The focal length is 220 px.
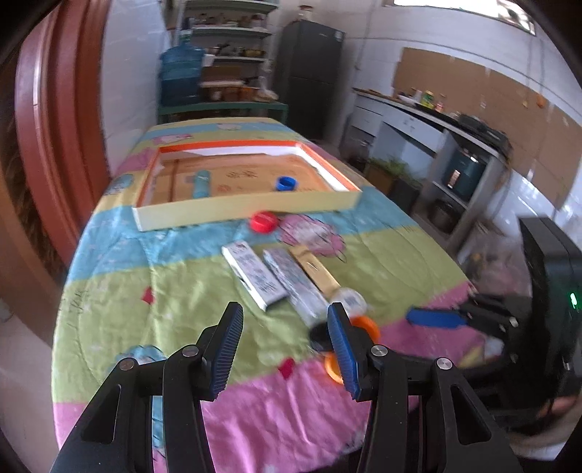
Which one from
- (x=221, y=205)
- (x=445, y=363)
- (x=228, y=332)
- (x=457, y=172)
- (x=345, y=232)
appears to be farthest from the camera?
(x=457, y=172)

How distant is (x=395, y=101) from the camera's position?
1.089 meters

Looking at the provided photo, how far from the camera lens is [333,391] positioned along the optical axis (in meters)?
0.137

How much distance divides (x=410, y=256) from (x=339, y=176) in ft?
0.556

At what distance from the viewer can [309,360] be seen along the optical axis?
0.155 meters

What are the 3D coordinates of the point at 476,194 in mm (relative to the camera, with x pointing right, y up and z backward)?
(1019, 298, -861)

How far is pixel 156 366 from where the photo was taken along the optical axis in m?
0.069

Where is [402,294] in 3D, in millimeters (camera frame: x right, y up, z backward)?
(125, -49, -217)

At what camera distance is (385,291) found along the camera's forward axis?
0.217 m

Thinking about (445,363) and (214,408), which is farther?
(214,408)

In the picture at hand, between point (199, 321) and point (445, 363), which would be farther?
point (199, 321)

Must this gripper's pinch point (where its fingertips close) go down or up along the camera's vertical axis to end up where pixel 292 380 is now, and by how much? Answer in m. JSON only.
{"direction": "down", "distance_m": 0.059}

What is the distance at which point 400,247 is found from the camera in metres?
0.280

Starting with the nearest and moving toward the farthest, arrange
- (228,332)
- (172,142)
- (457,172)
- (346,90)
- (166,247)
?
(228,332) < (166,247) < (172,142) < (457,172) < (346,90)

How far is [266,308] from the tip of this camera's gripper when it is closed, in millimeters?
54

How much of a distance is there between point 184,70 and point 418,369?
148.5 cm

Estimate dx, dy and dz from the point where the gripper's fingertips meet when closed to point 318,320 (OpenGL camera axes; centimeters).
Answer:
(2.5, -2.2, -4.0)

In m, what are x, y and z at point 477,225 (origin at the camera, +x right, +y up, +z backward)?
(1.190, 0.148, -1.023)

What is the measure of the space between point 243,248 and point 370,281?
0.135m

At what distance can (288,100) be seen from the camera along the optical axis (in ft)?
6.596

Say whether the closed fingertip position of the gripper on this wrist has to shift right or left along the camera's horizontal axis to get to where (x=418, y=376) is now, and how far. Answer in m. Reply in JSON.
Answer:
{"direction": "right", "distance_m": 0.049}

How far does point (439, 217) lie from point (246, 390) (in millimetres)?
1447

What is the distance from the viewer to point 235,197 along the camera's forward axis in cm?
24.3

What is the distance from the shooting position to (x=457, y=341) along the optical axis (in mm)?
173

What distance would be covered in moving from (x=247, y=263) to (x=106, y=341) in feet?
0.488

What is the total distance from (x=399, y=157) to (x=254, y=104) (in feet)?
3.888

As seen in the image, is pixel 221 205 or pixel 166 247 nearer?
pixel 166 247
